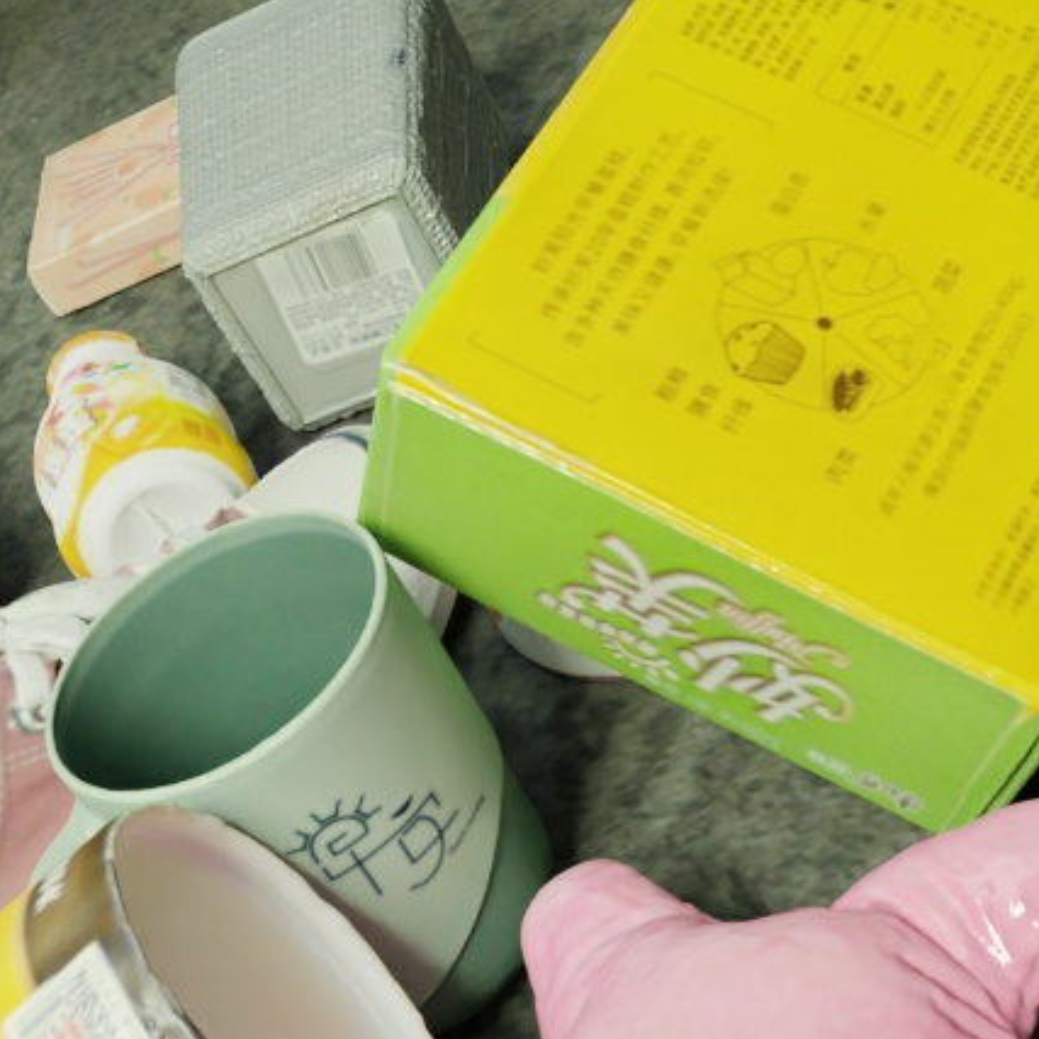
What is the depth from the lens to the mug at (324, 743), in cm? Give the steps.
Opposite edges: (62, 674), (554, 863)
Physical span across the view ≈ 11.9 cm
Span in the image = sqrt((554 - 62)^2 + (863 - 674)^2) = 527 px
Focal length ≈ 2230 px
Depth = focal length * physical span / span in the image = 2230 * 11.9 / 527 = 50.4 cm
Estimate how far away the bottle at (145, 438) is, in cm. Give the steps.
Opposite edges: (71, 337), (179, 544)
Physical span across the view ≈ 7.2 cm
Span in the image = sqrt((179 - 71)^2 + (544 - 337)^2) = 233 px
Depth = focal length * physical span / span in the image = 2230 * 7.2 / 233 = 68.9 cm
